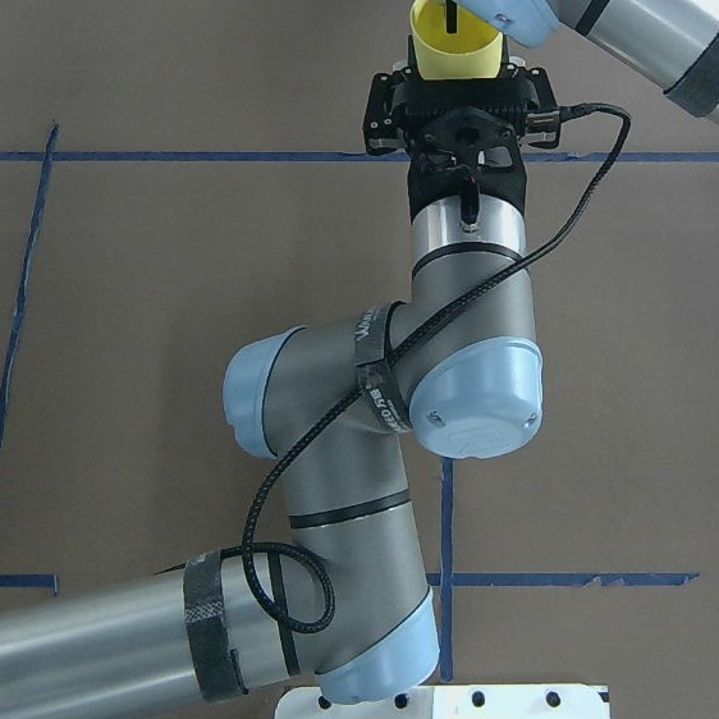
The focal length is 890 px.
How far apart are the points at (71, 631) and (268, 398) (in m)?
0.161
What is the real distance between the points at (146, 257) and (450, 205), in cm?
42.2
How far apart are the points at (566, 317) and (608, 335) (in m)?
0.042
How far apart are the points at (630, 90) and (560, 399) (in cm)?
33.6
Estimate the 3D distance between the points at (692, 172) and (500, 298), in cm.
44.1
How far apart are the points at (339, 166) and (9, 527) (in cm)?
43.5
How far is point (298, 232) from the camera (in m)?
0.867
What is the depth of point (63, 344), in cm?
82.5
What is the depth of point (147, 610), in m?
0.497
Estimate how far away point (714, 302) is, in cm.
85.0
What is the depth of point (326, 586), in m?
0.512
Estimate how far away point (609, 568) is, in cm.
76.2
